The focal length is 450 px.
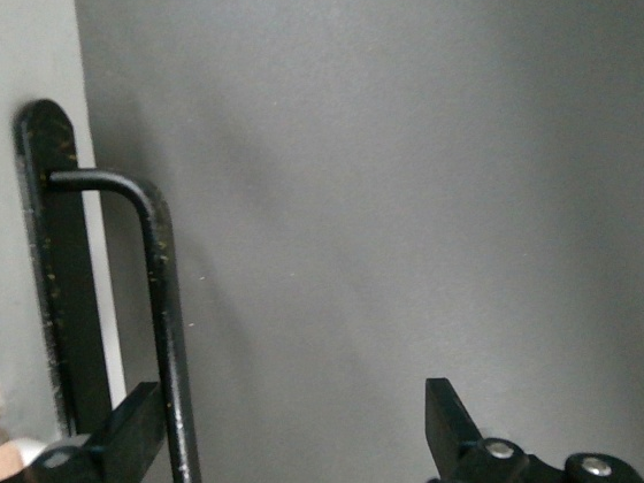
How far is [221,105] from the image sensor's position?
274mm

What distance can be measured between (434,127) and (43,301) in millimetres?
232

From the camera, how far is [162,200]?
5.86 inches

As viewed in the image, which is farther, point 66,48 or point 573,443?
point 573,443

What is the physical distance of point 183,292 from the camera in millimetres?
292

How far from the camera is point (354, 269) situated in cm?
29.5

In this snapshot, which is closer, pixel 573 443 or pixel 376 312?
pixel 376 312

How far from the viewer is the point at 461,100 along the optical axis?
0.918 feet

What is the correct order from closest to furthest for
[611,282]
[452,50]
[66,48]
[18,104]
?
1. [18,104]
2. [66,48]
3. [452,50]
4. [611,282]

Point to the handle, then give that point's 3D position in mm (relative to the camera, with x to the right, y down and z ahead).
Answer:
(162, 340), at (-52, 33, 146)

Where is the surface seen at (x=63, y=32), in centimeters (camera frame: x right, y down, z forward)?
(-9.6, -7.8, 16.5)

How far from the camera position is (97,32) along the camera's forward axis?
0.264 metres

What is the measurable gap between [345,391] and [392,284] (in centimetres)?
8.2

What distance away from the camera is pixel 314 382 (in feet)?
1.004

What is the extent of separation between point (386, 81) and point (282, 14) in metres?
0.075

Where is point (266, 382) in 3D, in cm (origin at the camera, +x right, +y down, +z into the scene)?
(-3.8, 9.6, 30.5)

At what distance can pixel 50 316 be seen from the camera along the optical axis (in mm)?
142

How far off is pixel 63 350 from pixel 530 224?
273mm
